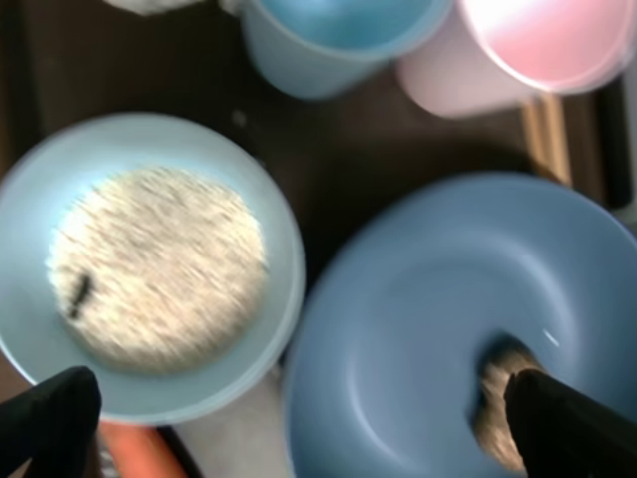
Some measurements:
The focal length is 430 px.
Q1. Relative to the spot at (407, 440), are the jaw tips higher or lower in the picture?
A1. Higher.

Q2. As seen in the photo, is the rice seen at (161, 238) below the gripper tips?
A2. No.

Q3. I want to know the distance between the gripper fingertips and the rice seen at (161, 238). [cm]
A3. Approximately 12.5 cm.

